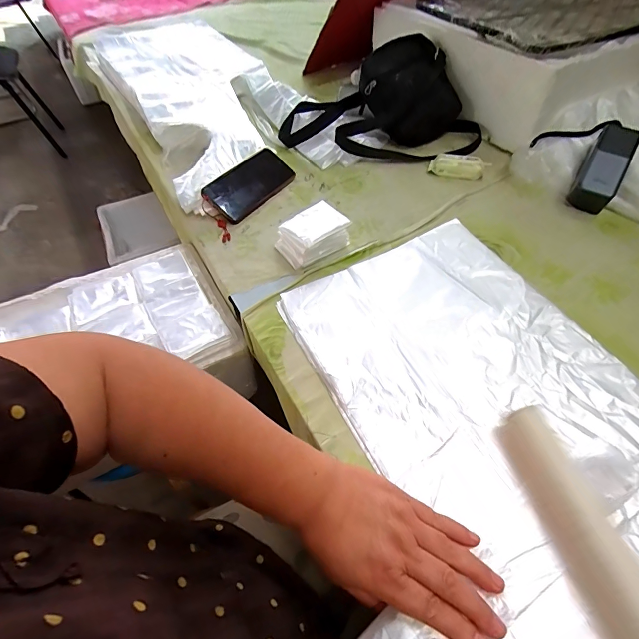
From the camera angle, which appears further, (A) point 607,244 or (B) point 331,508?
(A) point 607,244

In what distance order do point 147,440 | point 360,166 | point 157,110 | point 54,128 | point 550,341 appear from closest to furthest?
1. point 147,440
2. point 550,341
3. point 360,166
4. point 157,110
5. point 54,128

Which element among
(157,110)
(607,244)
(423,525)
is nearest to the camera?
(423,525)

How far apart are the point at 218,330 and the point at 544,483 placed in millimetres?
423

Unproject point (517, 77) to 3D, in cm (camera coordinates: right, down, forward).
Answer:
(32.5, -39.7, 61.7)

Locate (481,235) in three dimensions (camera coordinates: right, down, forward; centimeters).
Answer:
(24.7, -12.8, 57.2)

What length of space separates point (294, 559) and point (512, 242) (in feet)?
1.691

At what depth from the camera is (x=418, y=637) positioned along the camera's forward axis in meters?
0.291

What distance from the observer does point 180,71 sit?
91.9 centimetres

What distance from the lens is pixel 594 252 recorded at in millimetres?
540

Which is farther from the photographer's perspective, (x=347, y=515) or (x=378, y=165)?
(x=378, y=165)

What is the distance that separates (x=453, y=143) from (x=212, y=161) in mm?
466

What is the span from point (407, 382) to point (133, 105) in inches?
35.20

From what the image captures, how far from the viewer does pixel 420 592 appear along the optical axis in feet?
0.947

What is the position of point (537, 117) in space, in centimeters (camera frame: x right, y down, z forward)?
(36.2, -33.4, 62.4)

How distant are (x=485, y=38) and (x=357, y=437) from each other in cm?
68.9

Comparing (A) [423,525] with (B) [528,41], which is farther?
(B) [528,41]

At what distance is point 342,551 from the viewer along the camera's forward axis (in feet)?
0.987

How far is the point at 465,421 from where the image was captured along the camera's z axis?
1.302ft

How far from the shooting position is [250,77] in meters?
0.862

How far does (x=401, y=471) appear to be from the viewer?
0.369 meters

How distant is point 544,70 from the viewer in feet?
1.911

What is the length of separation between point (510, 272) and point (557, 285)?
0.062 m
